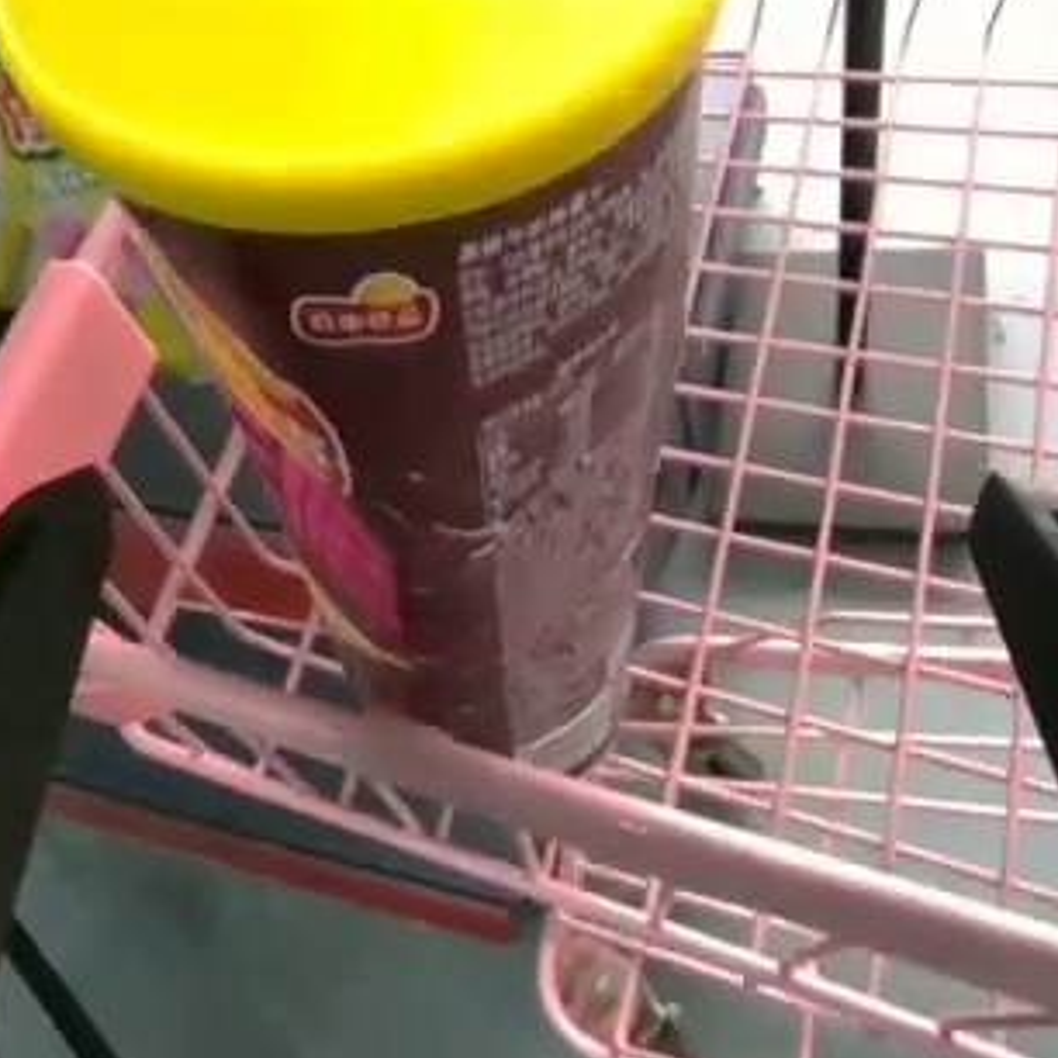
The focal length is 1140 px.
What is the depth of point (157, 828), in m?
0.856
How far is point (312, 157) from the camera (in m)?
0.090
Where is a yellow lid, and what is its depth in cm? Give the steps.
Location: (309, 77)
Opposite edges: (15, 77), (682, 77)
Size in the image = 682 - 15 = 667 px
Real size: about 5.8 cm
Depth = focal length * real size / size in the image = 1140 * 5.8 / 667 = 9.9 cm
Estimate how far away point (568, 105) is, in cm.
9.0
